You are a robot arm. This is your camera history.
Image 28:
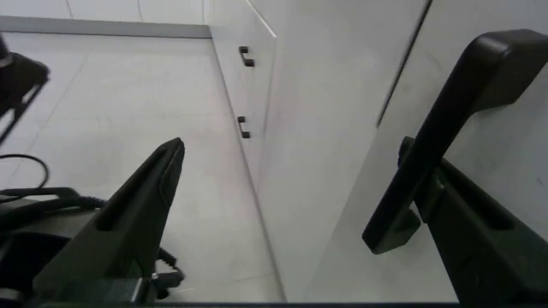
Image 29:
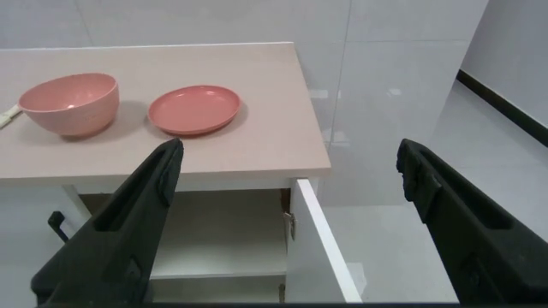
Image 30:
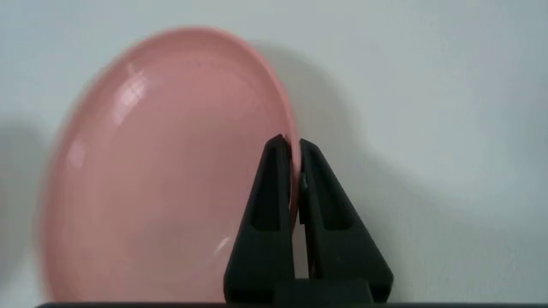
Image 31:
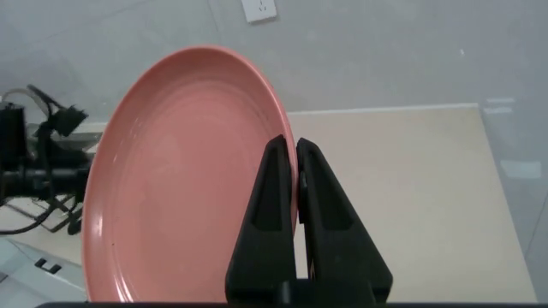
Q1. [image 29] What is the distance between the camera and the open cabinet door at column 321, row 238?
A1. About 34.2 cm.

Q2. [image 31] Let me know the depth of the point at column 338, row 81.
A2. About 71.5 cm.

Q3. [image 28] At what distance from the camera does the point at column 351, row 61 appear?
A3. About 26.8 cm.

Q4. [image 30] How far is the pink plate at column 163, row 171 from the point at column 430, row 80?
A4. About 15.2 cm.

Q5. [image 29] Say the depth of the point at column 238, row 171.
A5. About 40.0 cm.

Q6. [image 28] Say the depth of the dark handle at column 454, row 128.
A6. About 9.8 cm.

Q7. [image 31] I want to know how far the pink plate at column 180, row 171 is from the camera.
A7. About 17.0 cm.

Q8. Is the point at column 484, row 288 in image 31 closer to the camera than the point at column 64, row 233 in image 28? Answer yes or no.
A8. Yes.

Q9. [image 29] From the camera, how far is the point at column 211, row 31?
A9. About 83.5 cm.

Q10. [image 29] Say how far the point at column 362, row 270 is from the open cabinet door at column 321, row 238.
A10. About 83.2 cm.

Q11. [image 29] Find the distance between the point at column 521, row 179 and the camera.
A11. About 131.4 cm.

